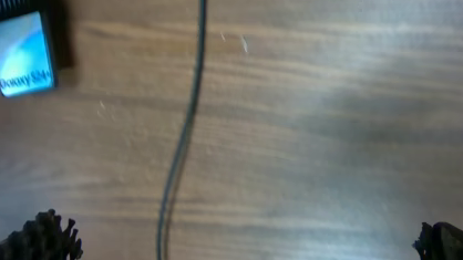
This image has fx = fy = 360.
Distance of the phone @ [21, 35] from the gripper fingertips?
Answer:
The separation between the fingertips and the phone @ [21, 35] measures 351 millimetres.
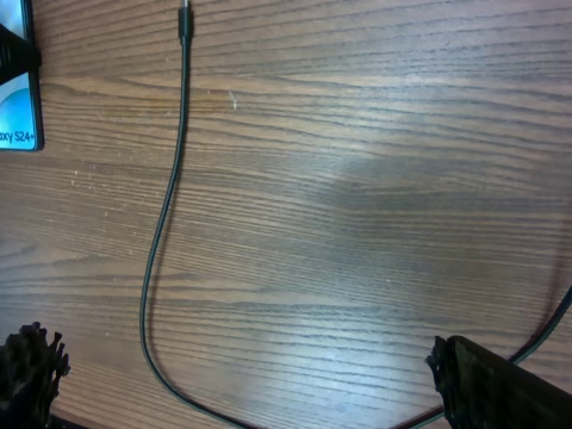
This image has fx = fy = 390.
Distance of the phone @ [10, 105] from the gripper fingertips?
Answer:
The separation between the fingertips and the phone @ [10, 105] measures 373 millimetres.
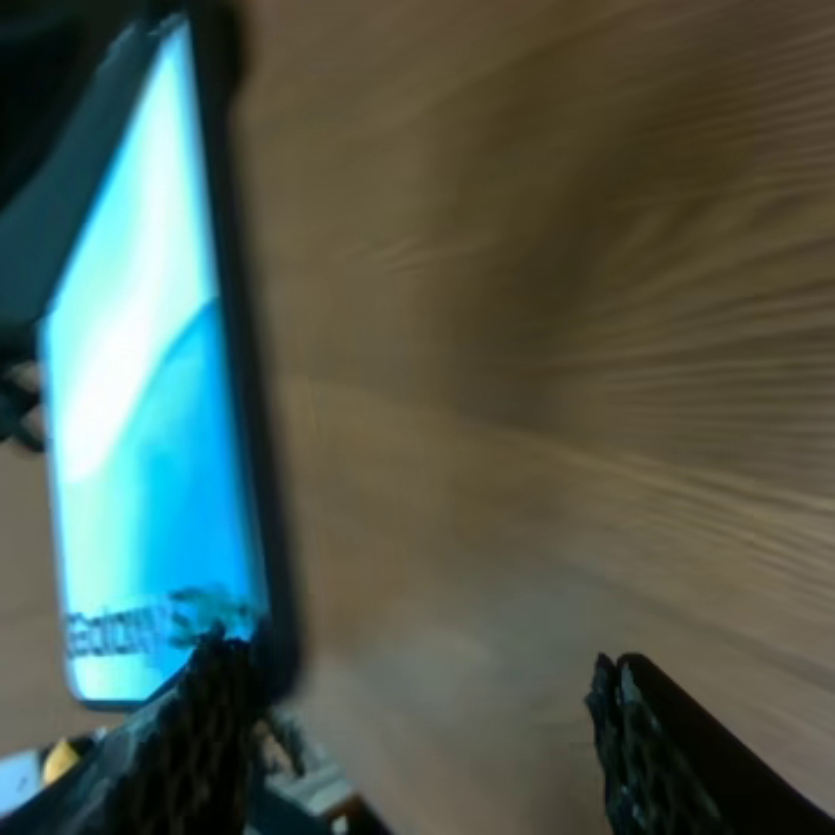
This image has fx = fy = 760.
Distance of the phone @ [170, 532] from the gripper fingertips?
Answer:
The separation between the fingertips and the phone @ [170, 532] measures 50 millimetres.
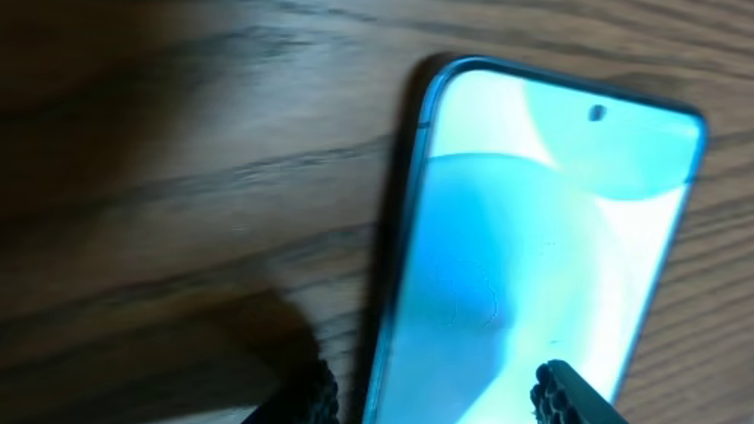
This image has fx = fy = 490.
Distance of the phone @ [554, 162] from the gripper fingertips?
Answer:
The separation between the fingertips and the phone @ [554, 162] measures 50 millimetres.
